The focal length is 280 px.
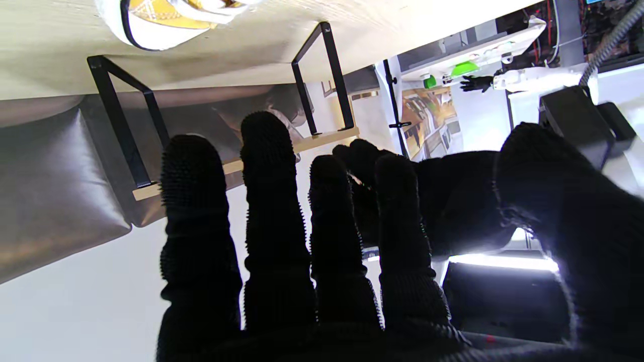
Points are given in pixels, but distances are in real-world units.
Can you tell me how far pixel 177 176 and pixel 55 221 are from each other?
47.4 centimetres

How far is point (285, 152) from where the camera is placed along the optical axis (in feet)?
0.287

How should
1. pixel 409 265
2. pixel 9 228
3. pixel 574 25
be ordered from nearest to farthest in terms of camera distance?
pixel 409 265 → pixel 9 228 → pixel 574 25

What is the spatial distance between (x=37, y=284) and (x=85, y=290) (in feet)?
0.183

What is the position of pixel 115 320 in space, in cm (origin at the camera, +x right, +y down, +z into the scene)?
(-32.7, 21.7, 41.7)

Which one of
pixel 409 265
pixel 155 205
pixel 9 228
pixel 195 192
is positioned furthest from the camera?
pixel 155 205

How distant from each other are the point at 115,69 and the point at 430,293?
16.50 inches

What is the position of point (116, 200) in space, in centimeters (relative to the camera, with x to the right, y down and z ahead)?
(-34.3, 3.6, 44.1)

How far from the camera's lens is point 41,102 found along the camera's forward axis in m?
0.379

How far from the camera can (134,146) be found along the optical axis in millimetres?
328

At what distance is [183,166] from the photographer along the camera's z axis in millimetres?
77

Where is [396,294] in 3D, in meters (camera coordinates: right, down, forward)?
(0.024, 0.041, 0.096)

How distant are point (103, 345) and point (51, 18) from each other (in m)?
0.437

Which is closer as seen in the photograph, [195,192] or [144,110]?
[195,192]

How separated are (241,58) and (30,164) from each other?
332mm

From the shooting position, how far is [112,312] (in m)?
0.416

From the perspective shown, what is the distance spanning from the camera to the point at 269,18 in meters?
0.327

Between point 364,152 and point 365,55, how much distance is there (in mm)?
539

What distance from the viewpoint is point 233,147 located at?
0.615 m

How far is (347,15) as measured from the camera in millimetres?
393

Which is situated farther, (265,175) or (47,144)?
(47,144)

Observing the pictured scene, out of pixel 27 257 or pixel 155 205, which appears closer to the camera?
pixel 27 257

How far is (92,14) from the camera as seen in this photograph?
22.2 centimetres
